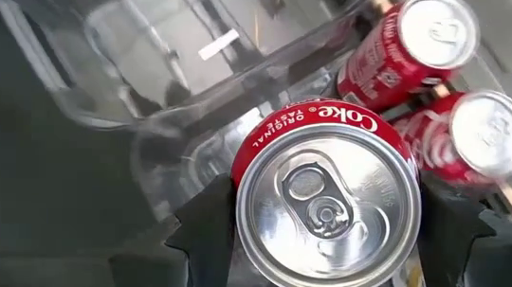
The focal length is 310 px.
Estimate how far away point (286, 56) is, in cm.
31.0
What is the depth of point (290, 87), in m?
0.315
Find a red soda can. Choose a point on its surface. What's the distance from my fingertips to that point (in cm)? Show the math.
Where the fingertips would meet: pixel (308, 191), depth ≈ 10.9 cm
Red soda can: pixel (420, 44), depth ≈ 19.6 cm
Ahead = object depth − fingertip depth = 19.6 − 10.9 = 8.7 cm
Right of the fingertips ≈ 8.0 cm
Down from the fingertips ≈ -7.9 cm
Distance = √(ahead² + right² + down²) = √(8.7² + 8.0² + (-7.9)²) = 14.2 cm
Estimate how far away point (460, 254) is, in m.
0.064
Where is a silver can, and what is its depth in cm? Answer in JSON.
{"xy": [329, 207], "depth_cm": 9.2}
